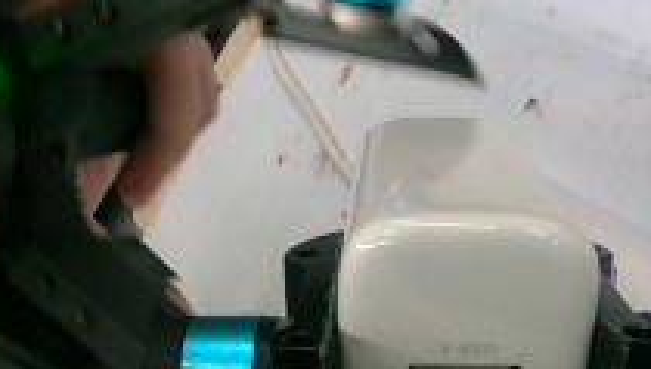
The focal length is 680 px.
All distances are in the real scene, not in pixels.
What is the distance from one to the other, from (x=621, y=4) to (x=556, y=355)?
0.32m

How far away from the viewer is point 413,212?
0.08 metres

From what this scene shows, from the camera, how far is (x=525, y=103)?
371 millimetres

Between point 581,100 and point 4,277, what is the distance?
287 millimetres

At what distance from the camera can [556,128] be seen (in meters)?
0.35

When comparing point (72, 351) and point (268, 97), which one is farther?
point (268, 97)

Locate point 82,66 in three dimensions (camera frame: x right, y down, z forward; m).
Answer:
(-0.052, -0.025, 0.150)

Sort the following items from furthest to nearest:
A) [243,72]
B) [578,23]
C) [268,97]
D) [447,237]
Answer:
[243,72]
[268,97]
[578,23]
[447,237]

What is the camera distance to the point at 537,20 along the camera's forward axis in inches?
15.31

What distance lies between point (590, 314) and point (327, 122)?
418 mm

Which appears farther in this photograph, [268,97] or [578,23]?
[268,97]

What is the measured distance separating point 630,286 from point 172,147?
207 mm

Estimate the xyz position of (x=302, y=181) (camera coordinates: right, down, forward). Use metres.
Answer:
(-0.016, -0.001, 0.486)

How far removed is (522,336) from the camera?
7.8 centimetres

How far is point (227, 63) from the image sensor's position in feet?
2.06

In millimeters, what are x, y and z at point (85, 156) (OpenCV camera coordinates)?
(-63, -7, 184)

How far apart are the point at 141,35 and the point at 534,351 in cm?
10.5

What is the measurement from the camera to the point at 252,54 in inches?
23.77

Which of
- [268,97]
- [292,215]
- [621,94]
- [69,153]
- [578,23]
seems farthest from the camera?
[268,97]

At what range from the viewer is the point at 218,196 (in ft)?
1.82

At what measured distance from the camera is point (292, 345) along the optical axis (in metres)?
0.08

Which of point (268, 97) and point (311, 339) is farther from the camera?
point (268, 97)

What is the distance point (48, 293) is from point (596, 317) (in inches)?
4.59
